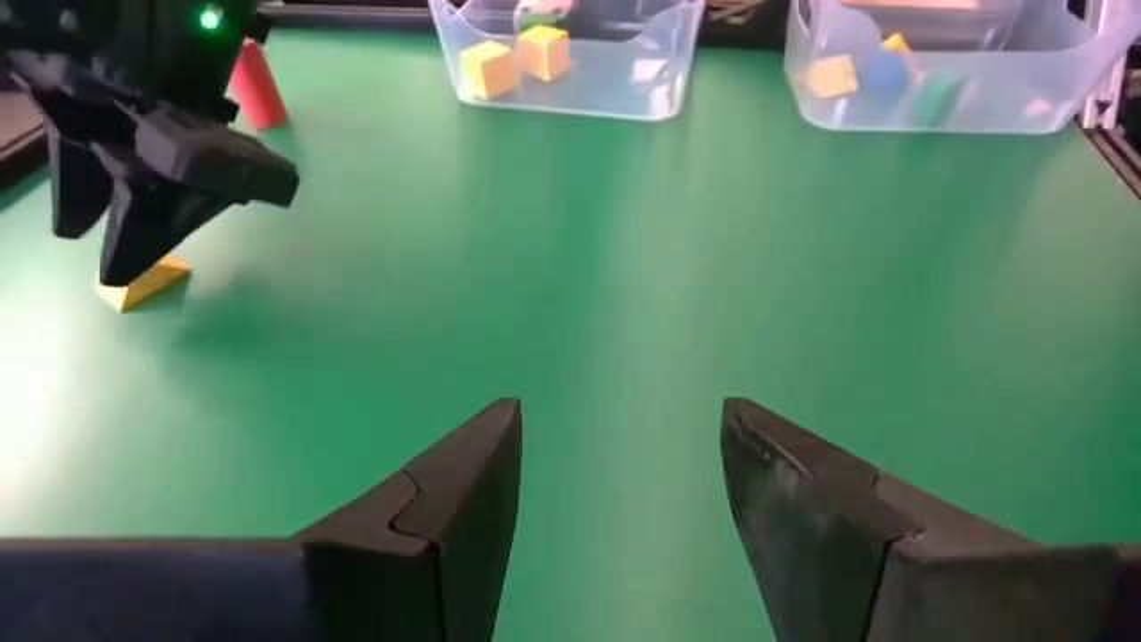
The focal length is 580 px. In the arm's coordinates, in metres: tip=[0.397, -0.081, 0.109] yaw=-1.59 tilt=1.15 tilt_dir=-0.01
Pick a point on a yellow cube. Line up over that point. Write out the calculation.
Yellow cube: at (489, 70)
Going straight down, the gripper lands at: (615, 633)
Error right in the picture ~ -0.076 m
Error up in the picture ~ 0.367 m
Picture right, in the arm's axes = (cos(yaw), sin(yaw)) = (cos(-1.59), sin(-1.59)) = (-0.019, -1.000)
Picture up, in the arm's axes = (-sin(yaw), cos(yaw)) = (1.000, -0.019)
Move = error right * picture right + error up * picture up = -0.076 * (-0.019, -1.000) + 0.367 * (1.000, -0.019) = (0.368, 0.069) m
Goal = tip + move = (0.397, -0.081) + (0.368, 0.069) = (0.765, -0.012) m
Length of the move = sqrt(0.368**2 + 0.069**2) = 0.374 m
Lined up already (within 0.02 m)? 0.374 >= 0.02, so no
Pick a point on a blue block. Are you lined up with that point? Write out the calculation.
Blue block: at (885, 74)
Going straight down, the gripper lands at: (615, 633)
Error right in the picture ~ 0.189 m
Error up in the picture ~ 0.316 m
Picture right, in the arm's axes = (cos(yaw), sin(yaw)) = (cos(-1.59), sin(-1.59)) = (-0.019, -1.000)
Picture up, in the arm's axes = (-sin(yaw), cos(yaw)) = (1.000, -0.019)
Move = error right * picture right + error up * picture up = 0.189 * (-0.019, -1.000) + 0.316 * (1.000, -0.019) = (0.312, -0.195) m
Goal = tip + move = (0.397, -0.081) + (0.312, -0.195) = (0.709, -0.276) m
Length of the move = sqrt(0.312**2 + (-0.195)**2) = 0.368 m
Lined up (within 0.02 m)? 0.368 >= 0.02, so no
